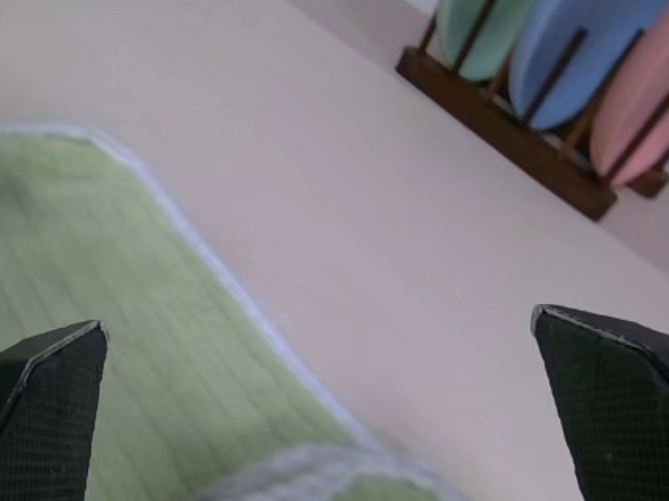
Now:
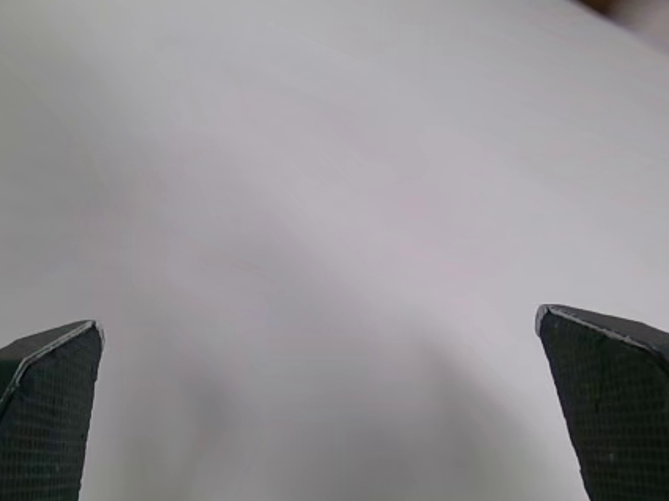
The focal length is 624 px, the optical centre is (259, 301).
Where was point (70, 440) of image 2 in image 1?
on the gripper
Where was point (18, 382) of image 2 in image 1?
on the gripper
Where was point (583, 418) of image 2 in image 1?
on the gripper
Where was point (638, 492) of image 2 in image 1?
on the gripper
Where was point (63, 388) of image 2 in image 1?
on the gripper
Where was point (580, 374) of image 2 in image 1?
on the gripper
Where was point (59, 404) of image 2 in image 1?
on the gripper
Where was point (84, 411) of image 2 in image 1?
on the gripper
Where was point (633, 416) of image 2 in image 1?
on the gripper
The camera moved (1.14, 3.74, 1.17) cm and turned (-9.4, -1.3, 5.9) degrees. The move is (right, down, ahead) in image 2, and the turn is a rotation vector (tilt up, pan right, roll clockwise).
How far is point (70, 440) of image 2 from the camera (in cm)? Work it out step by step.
Same point in image 1: it moves with the camera, so can't triangulate
Depth ≈ 8.6 cm
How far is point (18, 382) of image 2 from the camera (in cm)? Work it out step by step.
Same point in image 1: it moves with the camera, so can't triangulate
Depth ≈ 7.1 cm
